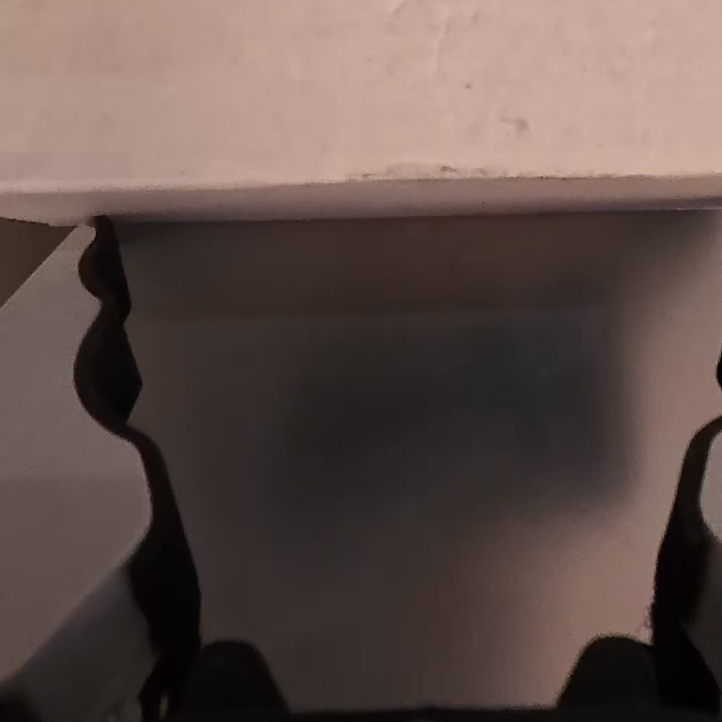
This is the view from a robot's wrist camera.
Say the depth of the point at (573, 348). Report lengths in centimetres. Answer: I'd estimate 15.3 centimetres.
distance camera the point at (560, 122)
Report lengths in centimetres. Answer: 9.5 centimetres, roughly.
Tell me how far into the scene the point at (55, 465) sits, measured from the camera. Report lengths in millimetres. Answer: 83 millimetres.
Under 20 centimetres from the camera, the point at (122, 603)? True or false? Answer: true
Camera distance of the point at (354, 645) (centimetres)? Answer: Looks like 16.1 centimetres.
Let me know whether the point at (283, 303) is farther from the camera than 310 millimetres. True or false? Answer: false
